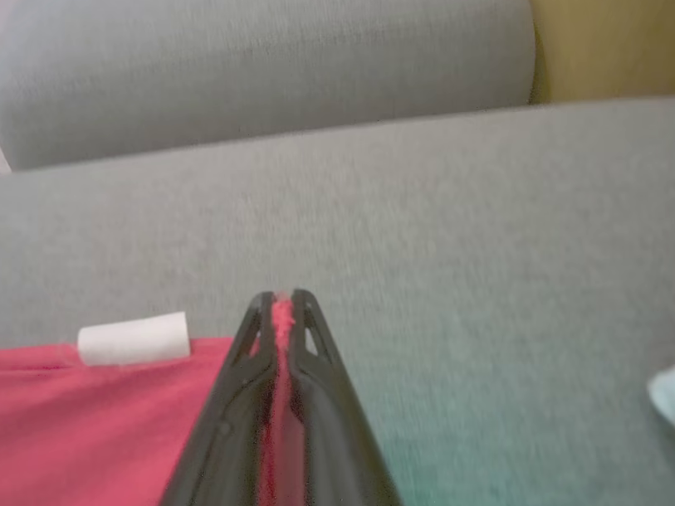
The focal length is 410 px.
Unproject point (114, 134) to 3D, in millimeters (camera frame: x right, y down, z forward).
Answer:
(-214, -115, 372)

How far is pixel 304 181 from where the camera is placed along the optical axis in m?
0.212

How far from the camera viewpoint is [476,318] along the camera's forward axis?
0.157m

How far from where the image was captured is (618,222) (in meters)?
0.187

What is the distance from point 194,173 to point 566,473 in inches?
8.23

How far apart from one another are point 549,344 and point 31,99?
450 mm

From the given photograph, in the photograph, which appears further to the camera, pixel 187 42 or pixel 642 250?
pixel 187 42

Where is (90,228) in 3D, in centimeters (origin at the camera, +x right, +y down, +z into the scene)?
(-12.6, -1.3, 19.4)

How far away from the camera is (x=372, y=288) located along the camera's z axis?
0.166 metres

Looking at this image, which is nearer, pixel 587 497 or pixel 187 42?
pixel 587 497

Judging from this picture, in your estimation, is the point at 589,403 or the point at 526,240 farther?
the point at 526,240

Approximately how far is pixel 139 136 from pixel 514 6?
36.2cm

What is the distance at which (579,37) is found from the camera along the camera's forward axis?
389 millimetres

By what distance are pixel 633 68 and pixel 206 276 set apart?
38.6cm

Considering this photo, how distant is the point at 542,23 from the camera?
1.383ft

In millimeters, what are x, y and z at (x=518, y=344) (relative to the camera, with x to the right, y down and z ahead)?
(62, 32, 151)

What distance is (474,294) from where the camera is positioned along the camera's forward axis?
16.4 cm

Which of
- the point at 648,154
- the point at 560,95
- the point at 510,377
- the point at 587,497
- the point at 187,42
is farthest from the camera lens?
the point at 560,95

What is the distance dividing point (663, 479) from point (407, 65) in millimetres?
343

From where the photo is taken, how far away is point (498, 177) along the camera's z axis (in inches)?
8.16

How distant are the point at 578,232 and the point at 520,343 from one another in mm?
62

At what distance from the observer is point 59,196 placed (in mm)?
217

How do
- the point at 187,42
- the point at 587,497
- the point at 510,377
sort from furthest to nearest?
1. the point at 187,42
2. the point at 510,377
3. the point at 587,497
